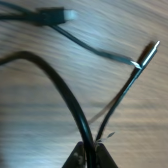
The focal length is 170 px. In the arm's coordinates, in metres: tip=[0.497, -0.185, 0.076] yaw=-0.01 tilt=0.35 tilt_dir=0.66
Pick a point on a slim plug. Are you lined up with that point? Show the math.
Slim plug: at (151, 53)
Going straight down, the gripper lands at: (69, 106)
Offset right in the picture ≈ 0.089 m
Offset up in the picture ≈ 0.055 m
Picture right, in the arm's axes = (cos(yaw), sin(yaw)) = (cos(-0.01), sin(-0.01)) = (1.000, -0.010)
Picture up, in the arm's axes = (-sin(yaw), cos(yaw)) = (0.010, 1.000)
Move = offset right × picture right + offset up × picture up = 0.089 × (1.000, -0.010) + 0.055 × (0.010, 1.000) = (0.090, 0.054) m
New position = tip + move = (0.497, -0.185) + (0.090, 0.054) = (0.587, -0.131) m
Length of the move = √(0.090² + 0.054²) = 0.105 m
Lined up (within 0.02 m)? 0.105 ≥ 0.02, so no
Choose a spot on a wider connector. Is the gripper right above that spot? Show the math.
Wider connector: at (55, 15)
Going straight down, the gripper lands at: (69, 106)
Offset right in the picture ≈ -0.011 m
Offset up in the picture ≈ 0.087 m
Picture right, in the arm's axes = (cos(yaw), sin(yaw)) = (cos(-0.01), sin(-0.01)) = (1.000, -0.010)
Picture up, in the arm's axes = (-sin(yaw), cos(yaw)) = (0.010, 1.000)
Move = offset right × picture right + offset up × picture up = -0.011 × (1.000, -0.010) + 0.087 × (0.010, 1.000) = (-0.010, 0.087) m
New position = tip + move = (0.497, -0.185) + (-0.010, 0.087) = (0.487, -0.098) m
Length of the move = √((-0.010)² + 0.087²) = 0.088 m
Lined up (within 0.02 m)? 0.088 ≥ 0.02, so no
